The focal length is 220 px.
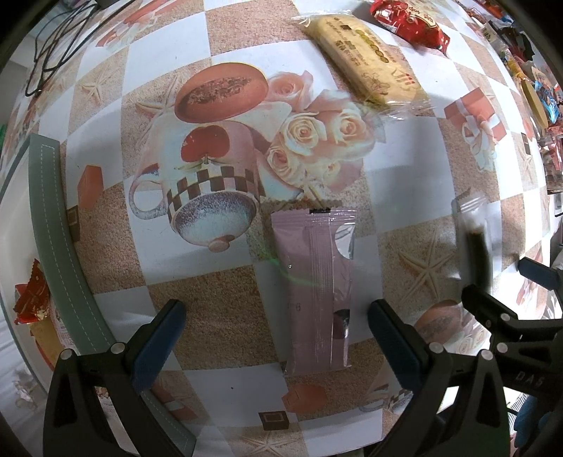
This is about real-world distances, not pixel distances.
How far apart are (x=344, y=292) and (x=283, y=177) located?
0.067 m

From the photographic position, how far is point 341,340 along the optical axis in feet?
0.359

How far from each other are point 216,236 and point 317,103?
0.092m

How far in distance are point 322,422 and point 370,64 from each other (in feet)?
0.826

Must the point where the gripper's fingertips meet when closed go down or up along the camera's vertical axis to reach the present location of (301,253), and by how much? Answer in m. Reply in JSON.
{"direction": "up", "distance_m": 0.028}

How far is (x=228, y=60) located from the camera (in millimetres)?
98

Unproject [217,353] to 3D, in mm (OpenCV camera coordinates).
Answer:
(-37, 70, 118)

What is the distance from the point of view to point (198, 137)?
0.341 ft

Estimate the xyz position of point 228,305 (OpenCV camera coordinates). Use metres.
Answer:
(-0.026, 0.036, 0.114)

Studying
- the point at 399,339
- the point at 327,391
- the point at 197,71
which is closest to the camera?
the point at 399,339

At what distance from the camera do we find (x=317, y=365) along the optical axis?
111 mm

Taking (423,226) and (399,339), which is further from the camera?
(423,226)

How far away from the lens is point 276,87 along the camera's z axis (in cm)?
10.1

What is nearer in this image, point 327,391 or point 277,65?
point 277,65

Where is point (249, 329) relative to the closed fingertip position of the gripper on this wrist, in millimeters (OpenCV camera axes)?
(-15, 16, -15)

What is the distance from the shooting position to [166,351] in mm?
83

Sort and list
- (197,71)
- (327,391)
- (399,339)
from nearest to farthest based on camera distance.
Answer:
1. (399,339)
2. (197,71)
3. (327,391)

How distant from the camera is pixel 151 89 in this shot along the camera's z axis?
0.099 metres

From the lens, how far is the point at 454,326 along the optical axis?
0.390 ft

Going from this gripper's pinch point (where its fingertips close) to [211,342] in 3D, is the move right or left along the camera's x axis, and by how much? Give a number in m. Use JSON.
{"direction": "left", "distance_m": 0.039}

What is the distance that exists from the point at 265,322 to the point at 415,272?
9.6 cm

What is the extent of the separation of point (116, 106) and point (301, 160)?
13.7cm

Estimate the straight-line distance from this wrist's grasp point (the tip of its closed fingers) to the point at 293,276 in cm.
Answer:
3.1

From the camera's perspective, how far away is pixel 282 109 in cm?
10.3

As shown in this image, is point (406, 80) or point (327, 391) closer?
point (406, 80)

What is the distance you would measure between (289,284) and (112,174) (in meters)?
0.129

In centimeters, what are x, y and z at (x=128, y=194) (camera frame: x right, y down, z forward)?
(-8.9, -2.7, 10.7)
